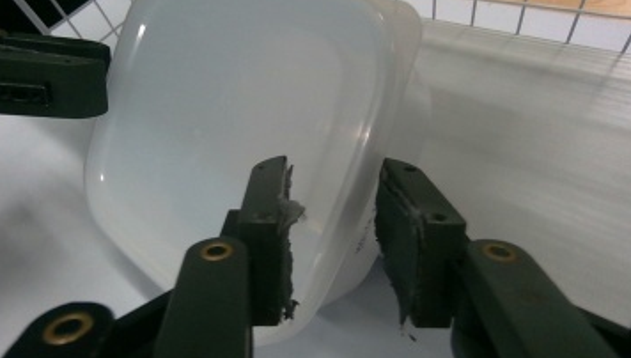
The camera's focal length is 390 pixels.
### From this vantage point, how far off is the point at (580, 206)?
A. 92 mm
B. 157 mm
B

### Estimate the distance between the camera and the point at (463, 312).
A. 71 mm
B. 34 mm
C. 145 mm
A

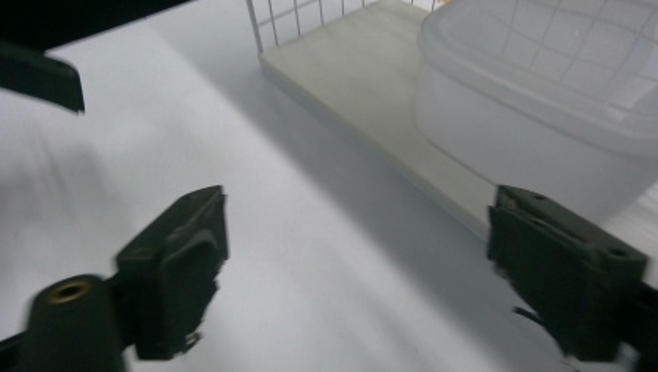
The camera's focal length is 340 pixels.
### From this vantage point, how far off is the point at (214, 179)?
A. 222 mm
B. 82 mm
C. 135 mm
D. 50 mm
A

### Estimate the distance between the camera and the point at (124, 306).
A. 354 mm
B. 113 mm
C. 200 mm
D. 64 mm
D

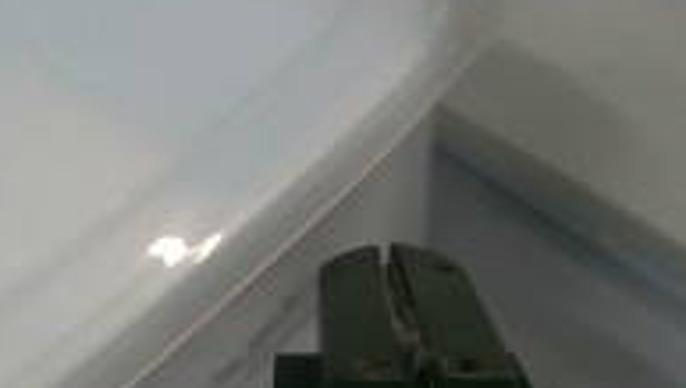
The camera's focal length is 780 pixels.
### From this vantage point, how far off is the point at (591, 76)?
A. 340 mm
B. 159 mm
B

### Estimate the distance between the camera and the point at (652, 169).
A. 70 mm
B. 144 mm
B

